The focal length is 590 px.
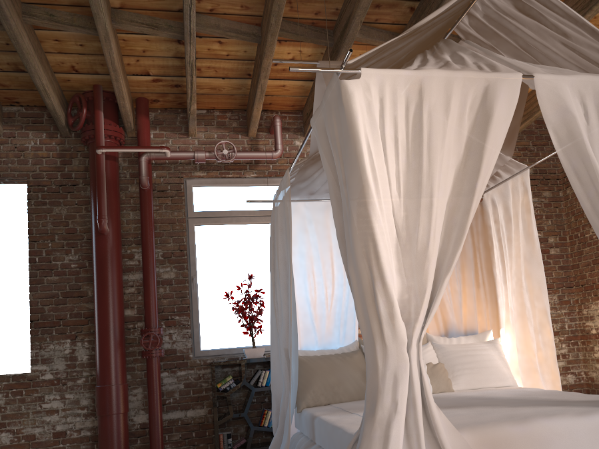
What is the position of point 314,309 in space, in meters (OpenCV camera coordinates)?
(0.12, 0.67, 4.61)

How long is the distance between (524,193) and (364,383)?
1868mm

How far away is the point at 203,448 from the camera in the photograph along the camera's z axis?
544cm

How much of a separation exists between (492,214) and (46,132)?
13.8 ft

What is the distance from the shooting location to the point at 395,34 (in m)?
5.02

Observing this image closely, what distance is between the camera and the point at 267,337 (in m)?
5.86

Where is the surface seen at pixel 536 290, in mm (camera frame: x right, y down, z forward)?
(1768, 489, 4254)

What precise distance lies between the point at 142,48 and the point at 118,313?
2263mm

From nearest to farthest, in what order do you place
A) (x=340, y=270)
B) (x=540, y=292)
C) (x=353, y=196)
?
1. (x=353, y=196)
2. (x=540, y=292)
3. (x=340, y=270)

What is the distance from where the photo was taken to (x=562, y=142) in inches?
108

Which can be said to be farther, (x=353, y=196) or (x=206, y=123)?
(x=206, y=123)

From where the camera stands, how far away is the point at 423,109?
2.59 metres

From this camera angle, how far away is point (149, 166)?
5703 millimetres

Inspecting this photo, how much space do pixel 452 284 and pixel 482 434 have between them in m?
2.42

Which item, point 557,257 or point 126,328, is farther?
point 557,257

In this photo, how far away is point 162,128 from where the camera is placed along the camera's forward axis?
604cm

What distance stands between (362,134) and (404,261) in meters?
0.57

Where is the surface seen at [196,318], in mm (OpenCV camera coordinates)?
(-1000, 917, 5764)

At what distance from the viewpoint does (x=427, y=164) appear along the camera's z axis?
2.56 meters

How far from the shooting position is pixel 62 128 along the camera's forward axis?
5712 mm

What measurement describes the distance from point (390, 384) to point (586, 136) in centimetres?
148

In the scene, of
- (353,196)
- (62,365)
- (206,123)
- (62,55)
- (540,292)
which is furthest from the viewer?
(206,123)

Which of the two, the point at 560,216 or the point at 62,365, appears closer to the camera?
the point at 62,365
